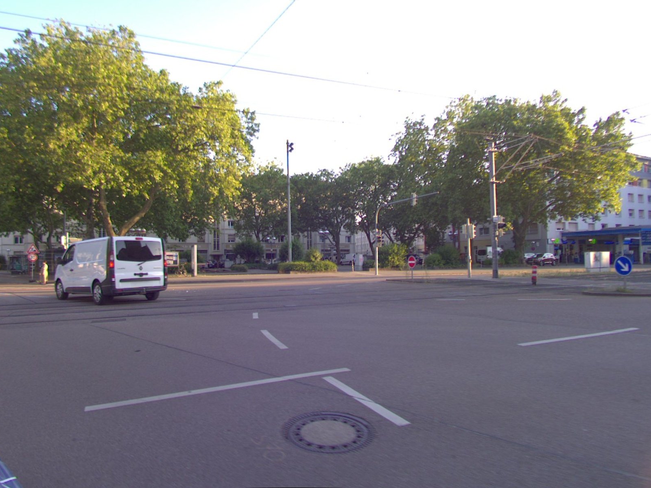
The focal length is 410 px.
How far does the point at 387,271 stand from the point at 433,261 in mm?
6323

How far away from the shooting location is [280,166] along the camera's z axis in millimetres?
68640

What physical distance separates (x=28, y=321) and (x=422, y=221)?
52.9 m

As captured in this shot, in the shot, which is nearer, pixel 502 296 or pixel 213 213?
pixel 502 296

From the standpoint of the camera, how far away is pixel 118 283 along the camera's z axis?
34.7ft

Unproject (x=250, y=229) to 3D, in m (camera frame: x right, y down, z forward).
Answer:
(-11.44, -2.09, 61.27)

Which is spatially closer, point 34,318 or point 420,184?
point 34,318

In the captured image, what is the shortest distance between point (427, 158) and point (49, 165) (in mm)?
50317

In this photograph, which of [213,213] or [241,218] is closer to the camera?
[213,213]

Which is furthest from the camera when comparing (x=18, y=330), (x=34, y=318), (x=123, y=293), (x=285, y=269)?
(x=285, y=269)

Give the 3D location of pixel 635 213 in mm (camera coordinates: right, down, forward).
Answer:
(56286, -5424, 78251)

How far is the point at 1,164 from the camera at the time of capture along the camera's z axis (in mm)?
26916

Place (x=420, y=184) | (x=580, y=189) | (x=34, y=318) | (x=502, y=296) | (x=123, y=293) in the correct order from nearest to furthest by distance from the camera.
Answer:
(x=34, y=318), (x=123, y=293), (x=502, y=296), (x=580, y=189), (x=420, y=184)

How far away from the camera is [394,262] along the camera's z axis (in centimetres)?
3988

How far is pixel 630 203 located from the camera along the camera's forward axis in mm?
77617

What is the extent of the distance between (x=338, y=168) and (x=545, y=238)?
36.6 m

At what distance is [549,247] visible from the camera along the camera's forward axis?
67.2 metres

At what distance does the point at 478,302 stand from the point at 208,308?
7483 mm

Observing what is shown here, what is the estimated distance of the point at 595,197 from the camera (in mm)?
45916

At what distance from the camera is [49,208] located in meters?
48.4

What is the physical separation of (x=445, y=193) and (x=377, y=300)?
38.7 m

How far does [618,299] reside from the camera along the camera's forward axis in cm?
1194

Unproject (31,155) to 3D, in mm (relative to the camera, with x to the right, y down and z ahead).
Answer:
(-19667, -5762, 25774)
